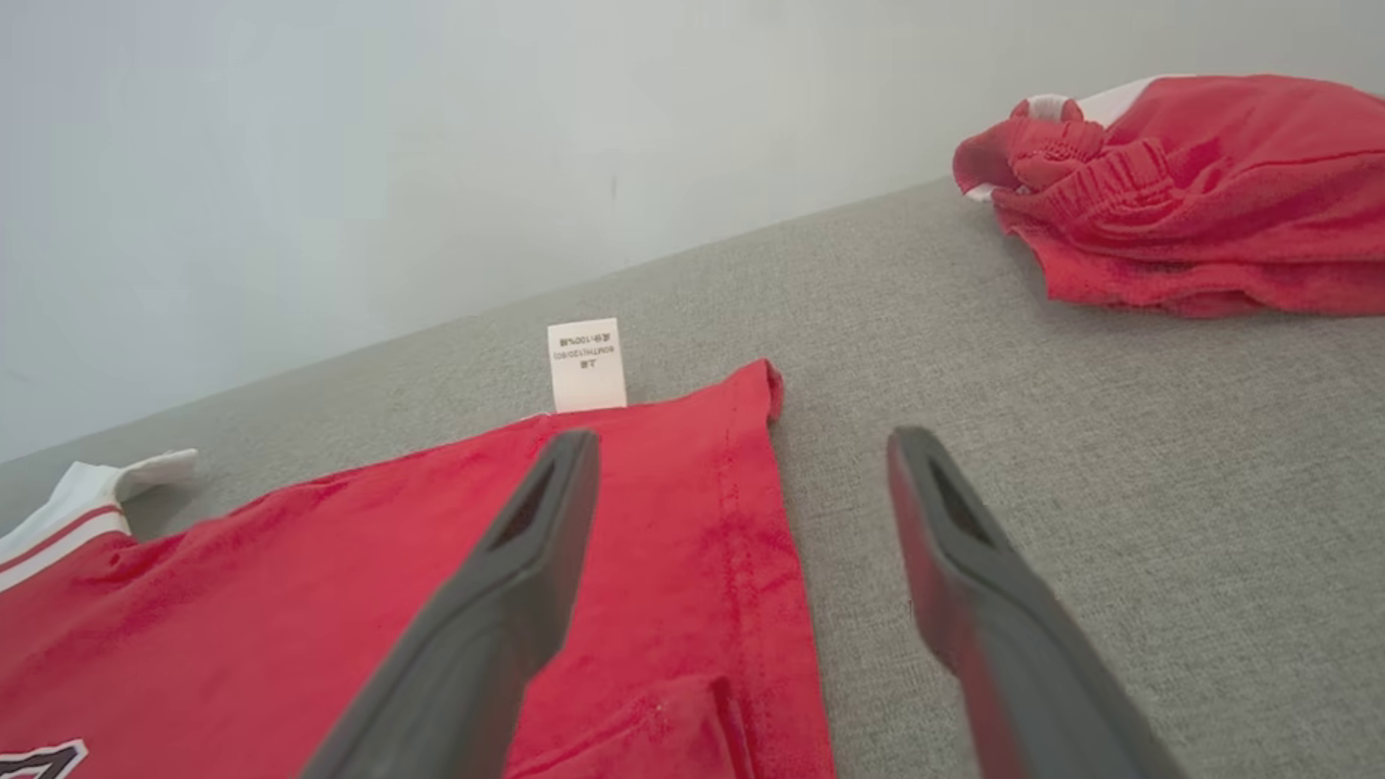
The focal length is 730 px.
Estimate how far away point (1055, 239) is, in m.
0.24
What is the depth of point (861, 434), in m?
0.21
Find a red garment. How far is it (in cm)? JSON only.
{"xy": [1208, 197], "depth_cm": 20.4}
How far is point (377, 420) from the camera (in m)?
0.26
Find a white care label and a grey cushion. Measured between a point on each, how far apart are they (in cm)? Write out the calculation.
White care label: pixel (586, 346), depth ≈ 24.1 cm
Grey cushion: pixel (1360, 520), depth ≈ 15.8 cm
Difference across the image ≈ 19.5 cm
Depth difference = 24.1 − 15.8 = 8.3 cm
Straight-line distance = √(difference across the image² + depth difference²) = √(19.5² + 8.3²) = 21.2 cm
